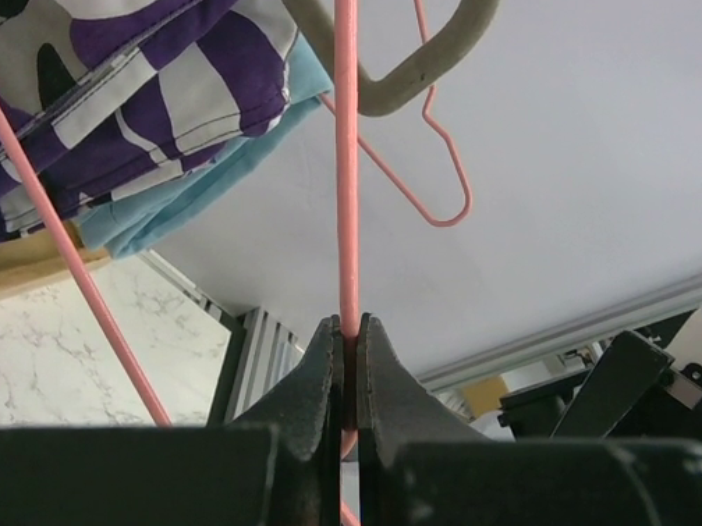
**Guess how far the spot at pixel x=152, y=260 is from the lens. Use a full sentence.**
The distance from the camera to the spot at pixel x=152, y=260 is 70.7 cm.

**I need to know if the spot at pixel x=621, y=269 is closer than 100 cm to the camera.**
Yes

**How far does the spot at pixel x=699, y=209 lie from the point of view of this shot? Use a full sentence.**
The image puts the spot at pixel x=699, y=209 at a depth of 68.3 cm.

